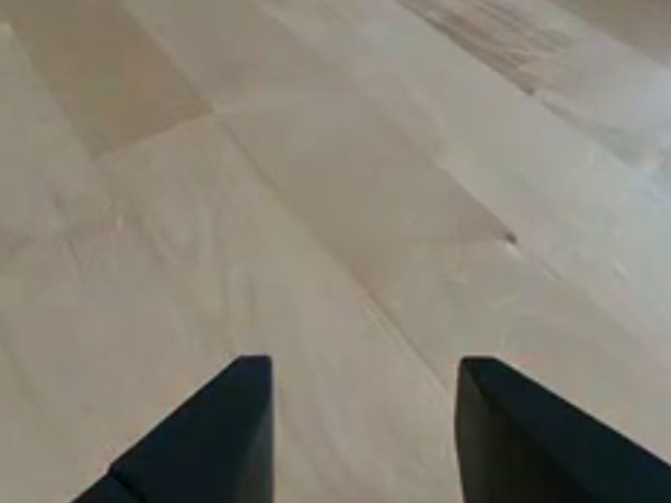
Between pixel (415, 406) and pixel (365, 238), the lens is nearest to pixel (415, 406).
Between pixel (342, 388) and pixel (151, 30), the lens is nearest to pixel (342, 388).
Between pixel (47, 76) and pixel (498, 383), the lens is nearest to pixel (498, 383).
